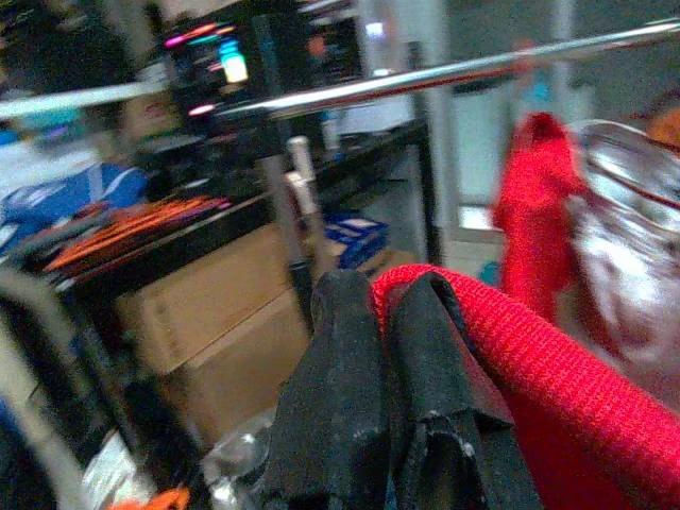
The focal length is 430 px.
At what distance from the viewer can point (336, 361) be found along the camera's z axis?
64 millimetres

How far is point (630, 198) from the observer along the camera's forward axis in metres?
0.540

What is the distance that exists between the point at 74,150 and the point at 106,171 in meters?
0.201

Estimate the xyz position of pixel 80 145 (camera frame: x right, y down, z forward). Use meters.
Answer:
(-0.710, -0.303, 1.176)

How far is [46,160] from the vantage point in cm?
110.6

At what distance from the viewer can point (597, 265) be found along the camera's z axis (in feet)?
1.831

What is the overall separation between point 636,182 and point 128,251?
0.828m

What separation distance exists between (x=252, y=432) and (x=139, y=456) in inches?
9.54

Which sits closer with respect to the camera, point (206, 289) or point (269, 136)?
point (269, 136)

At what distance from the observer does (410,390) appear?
6.4cm

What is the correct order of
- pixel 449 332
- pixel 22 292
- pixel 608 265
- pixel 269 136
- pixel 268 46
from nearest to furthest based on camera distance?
pixel 449 332, pixel 269 136, pixel 608 265, pixel 22 292, pixel 268 46

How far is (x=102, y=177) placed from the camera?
1.037 m

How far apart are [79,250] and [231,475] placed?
57.9cm

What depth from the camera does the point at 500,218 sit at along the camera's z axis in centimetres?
49.3

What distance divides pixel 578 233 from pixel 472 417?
24.12 inches

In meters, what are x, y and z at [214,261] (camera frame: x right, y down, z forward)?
(-0.283, 0.013, 0.967)

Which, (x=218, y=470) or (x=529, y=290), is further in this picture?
(x=218, y=470)

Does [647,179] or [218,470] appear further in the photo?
[218,470]

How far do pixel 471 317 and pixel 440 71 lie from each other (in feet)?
1.322

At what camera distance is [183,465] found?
0.961m

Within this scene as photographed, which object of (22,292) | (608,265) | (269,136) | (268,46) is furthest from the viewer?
(268,46)

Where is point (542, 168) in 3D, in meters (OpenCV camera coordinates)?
(0.223, -0.097, 0.476)

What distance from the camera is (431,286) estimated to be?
86 millimetres
